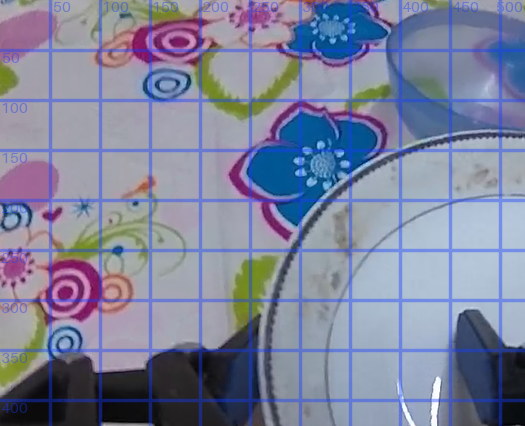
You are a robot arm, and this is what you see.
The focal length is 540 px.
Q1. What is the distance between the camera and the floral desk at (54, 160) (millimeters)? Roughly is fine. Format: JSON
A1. {"estimate_mm": 254}

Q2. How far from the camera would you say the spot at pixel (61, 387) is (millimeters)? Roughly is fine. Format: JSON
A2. {"estimate_mm": 94}

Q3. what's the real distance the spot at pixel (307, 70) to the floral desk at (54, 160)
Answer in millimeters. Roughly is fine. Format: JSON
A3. {"estimate_mm": 143}

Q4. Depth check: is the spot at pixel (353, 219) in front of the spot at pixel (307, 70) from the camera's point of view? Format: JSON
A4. {"estimate": true}

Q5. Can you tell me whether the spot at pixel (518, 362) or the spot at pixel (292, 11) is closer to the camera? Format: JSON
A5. {"estimate": "spot at pixel (518, 362)"}

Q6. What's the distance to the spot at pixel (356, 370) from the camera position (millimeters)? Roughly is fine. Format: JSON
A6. {"estimate_mm": 150}

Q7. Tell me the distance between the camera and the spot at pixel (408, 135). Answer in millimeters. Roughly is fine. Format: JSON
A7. {"estimate_mm": 253}

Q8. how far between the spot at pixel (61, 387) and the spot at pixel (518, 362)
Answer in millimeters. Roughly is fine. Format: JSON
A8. {"estimate_mm": 96}

